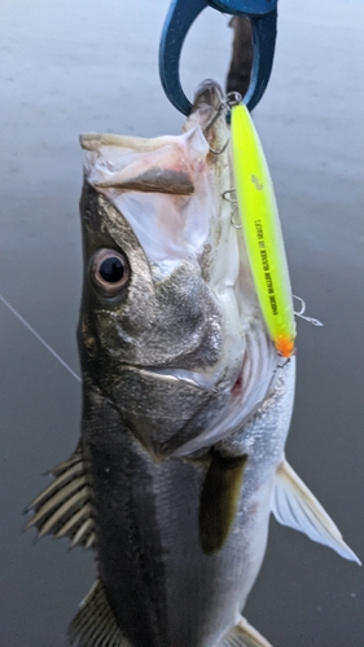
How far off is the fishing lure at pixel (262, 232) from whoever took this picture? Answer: 36.9 cm
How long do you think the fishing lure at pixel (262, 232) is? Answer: 10.8 cm
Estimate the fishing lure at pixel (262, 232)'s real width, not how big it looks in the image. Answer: 1.6 cm
